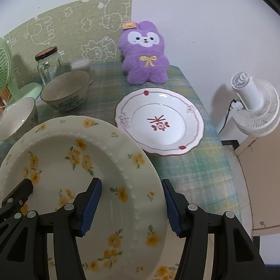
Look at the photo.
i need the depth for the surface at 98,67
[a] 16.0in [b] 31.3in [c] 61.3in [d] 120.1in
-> [a] 16.0in
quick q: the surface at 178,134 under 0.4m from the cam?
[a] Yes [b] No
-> [a] Yes
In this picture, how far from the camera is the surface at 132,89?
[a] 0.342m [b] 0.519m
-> [a] 0.342m
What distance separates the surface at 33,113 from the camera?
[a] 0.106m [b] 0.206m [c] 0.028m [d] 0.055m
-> [b] 0.206m
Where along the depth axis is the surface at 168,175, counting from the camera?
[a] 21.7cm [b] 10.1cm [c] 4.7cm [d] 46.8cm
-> [a] 21.7cm
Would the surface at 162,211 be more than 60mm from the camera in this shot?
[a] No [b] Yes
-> [b] Yes
